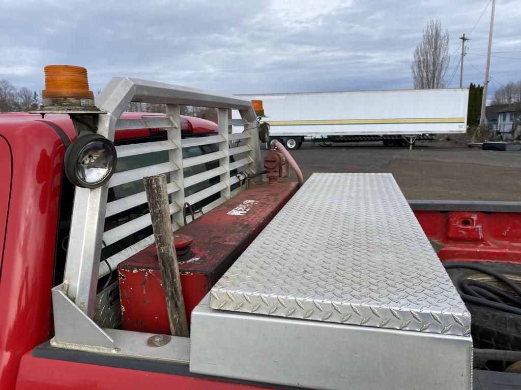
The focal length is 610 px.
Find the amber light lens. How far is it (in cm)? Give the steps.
Pixel: (66, 82)
Edges: (45, 79), (88, 86)
Size in the image = √((88 - 45)² + (86 - 79)²) = 44 px
True size ≈ 10.9 cm
Depth = focal length · true size / size in the image = 610 · 10.9 / 44 = 151.1 cm
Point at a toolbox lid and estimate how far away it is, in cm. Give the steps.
Pixel: (345, 262)
Edges: (243, 252), (447, 275)
Size in the image = √((447 - 243)² + (275 - 252)²) = 205 px
True size ≈ 55.9 cm
Depth = focal length · true size / size in the image = 610 · 55.9 / 205 = 166.3 cm
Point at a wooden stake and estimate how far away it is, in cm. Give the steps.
Pixel: (166, 253)
Edges: (153, 176), (180, 335)
Size in the image = √((180 - 153)² + (335 - 176)²) = 161 px
True size ≈ 43.8 cm
Depth = focal length · true size / size in the image = 610 · 43.8 / 161 = 166.0 cm
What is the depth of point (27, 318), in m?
1.599
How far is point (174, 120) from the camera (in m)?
2.179
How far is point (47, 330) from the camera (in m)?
1.663
